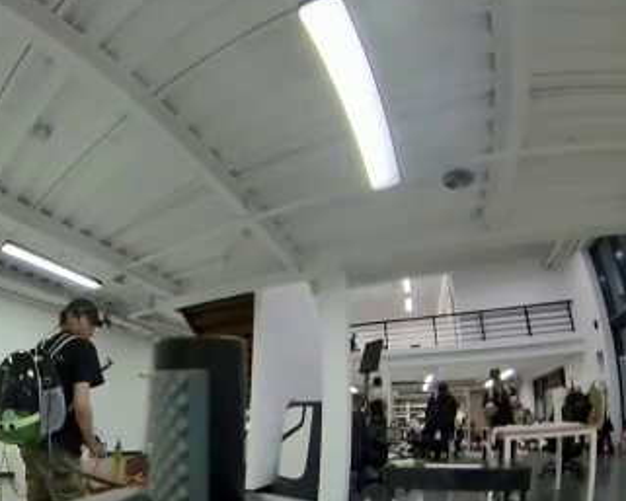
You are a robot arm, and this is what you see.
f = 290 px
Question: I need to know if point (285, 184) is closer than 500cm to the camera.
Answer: Yep.

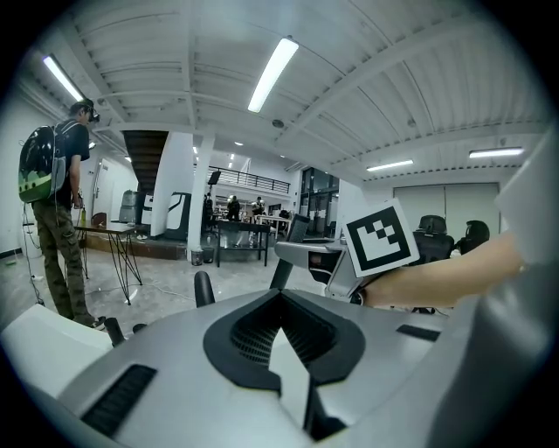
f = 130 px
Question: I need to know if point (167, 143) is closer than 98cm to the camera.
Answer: Nope.

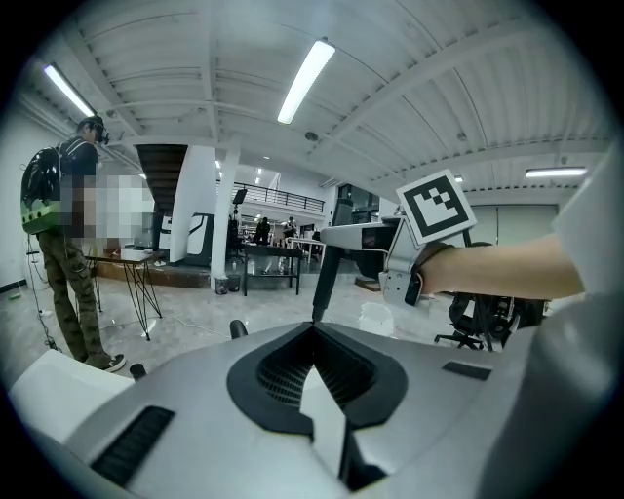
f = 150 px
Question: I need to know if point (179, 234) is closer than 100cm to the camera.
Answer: Nope.

